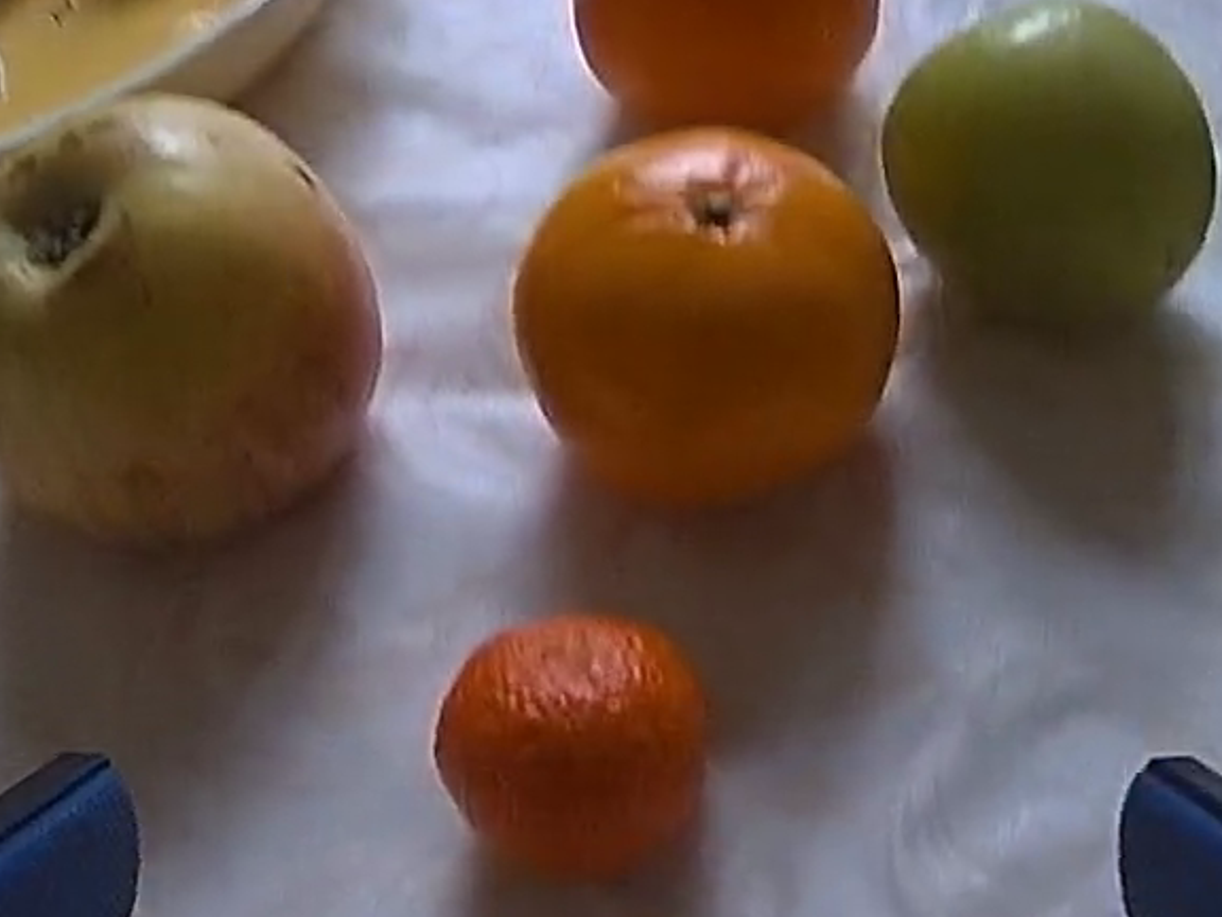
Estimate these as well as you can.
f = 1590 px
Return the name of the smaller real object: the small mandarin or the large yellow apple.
the small mandarin
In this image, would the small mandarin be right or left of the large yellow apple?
right
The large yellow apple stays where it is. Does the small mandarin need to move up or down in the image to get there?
up
